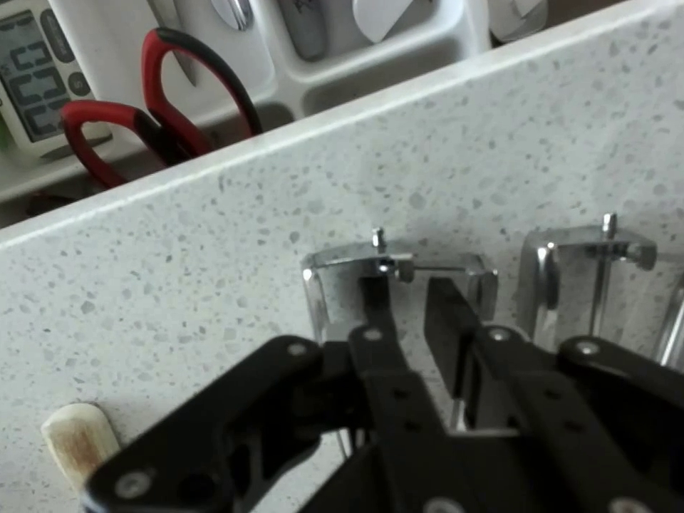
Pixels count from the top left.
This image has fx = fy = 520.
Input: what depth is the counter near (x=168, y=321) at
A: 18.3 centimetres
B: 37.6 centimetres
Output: A
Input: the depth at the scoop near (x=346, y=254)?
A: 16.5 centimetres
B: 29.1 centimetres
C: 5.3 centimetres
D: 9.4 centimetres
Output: A
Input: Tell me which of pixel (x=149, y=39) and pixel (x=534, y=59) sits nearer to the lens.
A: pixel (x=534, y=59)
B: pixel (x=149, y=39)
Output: A
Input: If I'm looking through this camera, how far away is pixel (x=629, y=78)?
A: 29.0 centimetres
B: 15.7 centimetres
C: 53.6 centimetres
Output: B
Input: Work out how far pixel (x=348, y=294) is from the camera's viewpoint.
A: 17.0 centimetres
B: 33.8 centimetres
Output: A
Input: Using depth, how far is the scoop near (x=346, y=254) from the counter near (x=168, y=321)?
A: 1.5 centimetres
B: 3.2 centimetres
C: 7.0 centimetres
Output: C
